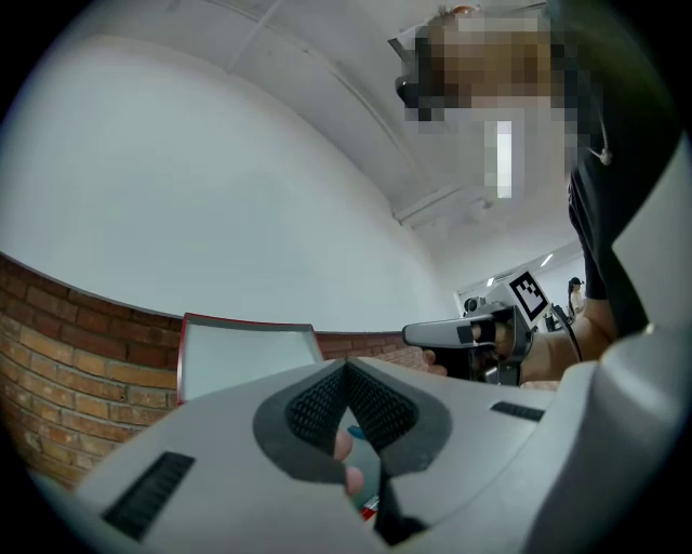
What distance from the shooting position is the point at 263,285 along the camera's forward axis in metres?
0.458

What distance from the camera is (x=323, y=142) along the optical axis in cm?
119.8

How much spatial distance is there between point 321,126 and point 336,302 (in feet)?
5.224

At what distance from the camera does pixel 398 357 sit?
1.178 m

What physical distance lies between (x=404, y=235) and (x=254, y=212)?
1.906m

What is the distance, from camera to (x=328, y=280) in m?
0.683

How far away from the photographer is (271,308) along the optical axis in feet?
1.491

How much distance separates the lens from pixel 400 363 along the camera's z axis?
117.8cm

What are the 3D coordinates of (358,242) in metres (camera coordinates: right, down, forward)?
(0.078, -0.212, 1.000)

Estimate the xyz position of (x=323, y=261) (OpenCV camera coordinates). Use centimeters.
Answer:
(-9.6, -6.8, 70.1)

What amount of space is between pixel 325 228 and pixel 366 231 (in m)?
0.437

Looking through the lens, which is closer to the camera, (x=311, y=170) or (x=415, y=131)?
(x=311, y=170)

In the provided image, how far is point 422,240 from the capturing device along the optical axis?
2.962 meters

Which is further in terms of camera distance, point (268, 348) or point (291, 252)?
point (291, 252)

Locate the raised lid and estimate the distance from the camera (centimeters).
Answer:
(245, 361), 35.0 centimeters

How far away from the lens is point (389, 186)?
1906 millimetres

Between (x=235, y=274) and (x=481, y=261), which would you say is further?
(x=481, y=261)

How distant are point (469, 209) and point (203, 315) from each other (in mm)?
3426
